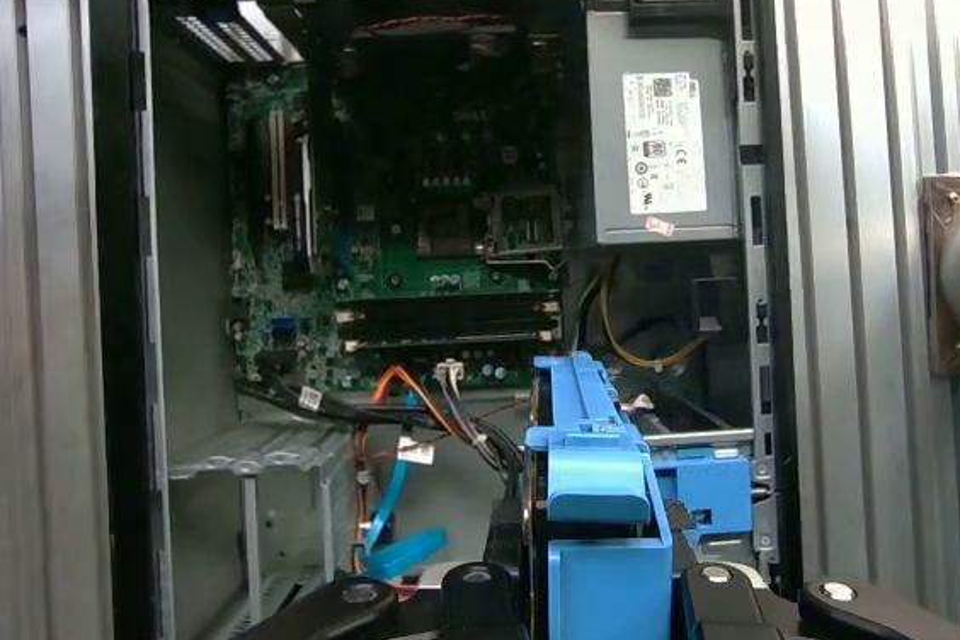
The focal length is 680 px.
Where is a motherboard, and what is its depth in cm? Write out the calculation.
Pixel: (399, 215)
Edges: (232, 218), (563, 212)
Span in pixels = √((563 - 232)² + (218 - 212)²) = 331 px
Actual span ≈ 24.5 cm
Depth = focal length × actual span / span in pixels = 680 × 24.5 / 331 = 50.3 cm
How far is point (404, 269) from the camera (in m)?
0.504
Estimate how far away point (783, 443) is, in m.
0.363
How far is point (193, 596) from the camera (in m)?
0.410
